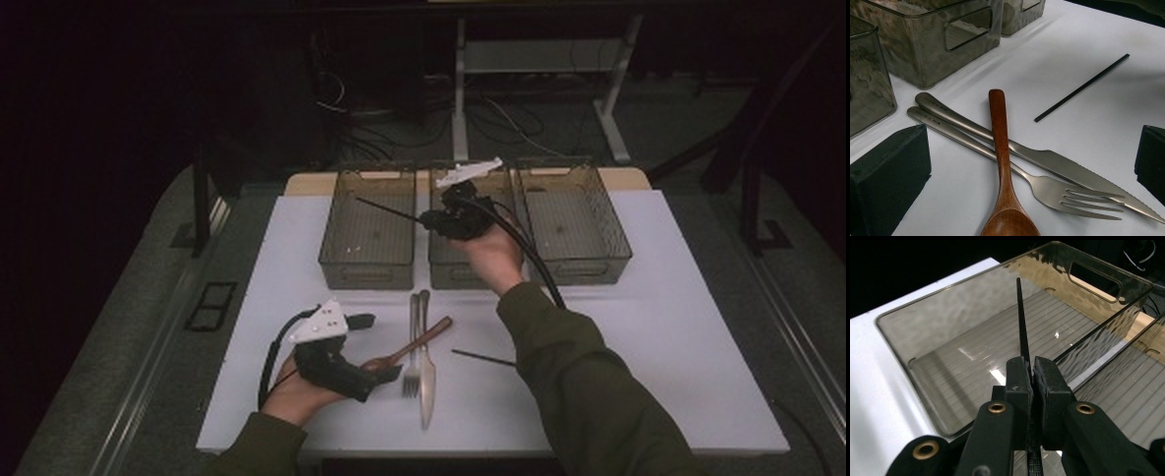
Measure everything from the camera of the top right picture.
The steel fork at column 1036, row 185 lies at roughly 16.4 cm from the camera.
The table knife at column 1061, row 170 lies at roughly 17.3 cm from the camera.
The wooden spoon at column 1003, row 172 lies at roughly 15.6 cm from the camera.
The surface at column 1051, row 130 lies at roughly 21.1 cm from the camera.
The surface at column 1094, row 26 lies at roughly 43.1 cm from the camera.
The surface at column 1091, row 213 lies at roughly 14.9 cm from the camera.
